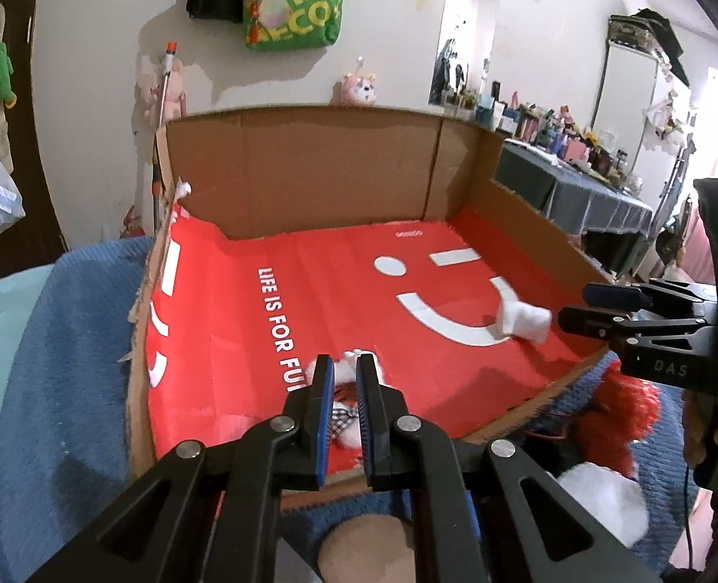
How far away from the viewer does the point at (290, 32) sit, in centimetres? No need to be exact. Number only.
68
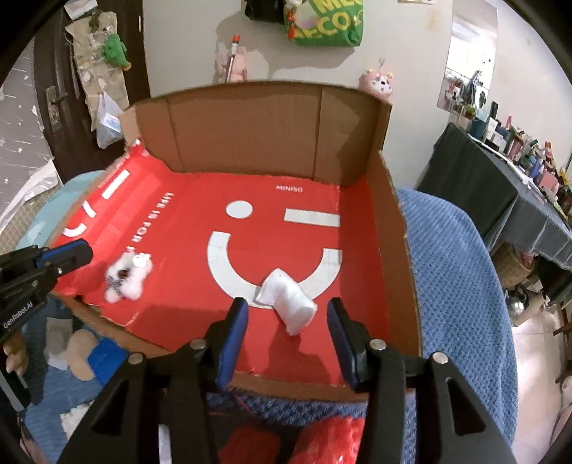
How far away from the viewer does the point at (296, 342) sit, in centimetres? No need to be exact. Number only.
16
